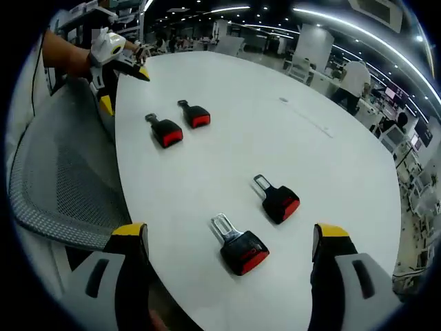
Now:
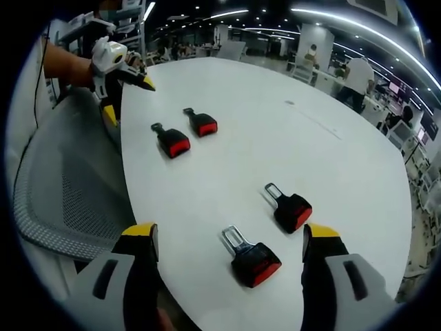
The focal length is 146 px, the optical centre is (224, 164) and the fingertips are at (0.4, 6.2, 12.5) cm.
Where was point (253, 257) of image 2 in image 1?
[241, 245]
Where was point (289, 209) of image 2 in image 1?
[277, 200]
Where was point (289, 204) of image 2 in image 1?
[277, 195]
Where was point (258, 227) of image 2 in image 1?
[246, 216]
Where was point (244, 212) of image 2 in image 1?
[233, 201]
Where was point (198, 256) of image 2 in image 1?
[188, 244]
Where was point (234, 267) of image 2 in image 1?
[223, 255]
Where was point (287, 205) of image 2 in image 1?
[275, 196]
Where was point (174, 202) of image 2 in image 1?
[165, 190]
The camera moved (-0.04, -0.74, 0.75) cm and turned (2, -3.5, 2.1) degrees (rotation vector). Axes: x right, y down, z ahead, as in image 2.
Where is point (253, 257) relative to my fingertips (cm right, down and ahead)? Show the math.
Match in image 1: (241, 245)
Lens distortion: too large to triangulate
Depth by eye ≈ 14.5 cm
Right of the camera ≈ 3.3 cm
Down from the camera ≈ 11.1 cm
Offset = (right, down, depth) - fingertips = (3.3, 11.1, 14.5) - (0.4, 6.2, 12.5) = (2.9, 4.9, 2.0) cm
Between the fingers? no
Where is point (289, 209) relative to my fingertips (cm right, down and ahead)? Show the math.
Match in image 1: (277, 200)
Lens distortion: small
Corrected for the turn = (277, 200) rotated by (-2, 3.5, -2.1) degrees = (289, 204)
Shift in y = 204 - 209 = -5 px, too small to triangulate
Depth by eye ≈ 19.7 cm
Right of the camera ≈ 9.7 cm
Down from the camera ≈ 6.7 cm
Offset = (right, down, depth) - fingertips = (9.7, 6.7, 19.7) - (0.4, 6.2, 12.5) = (9.3, 0.5, 7.2) cm
Between the fingers? no
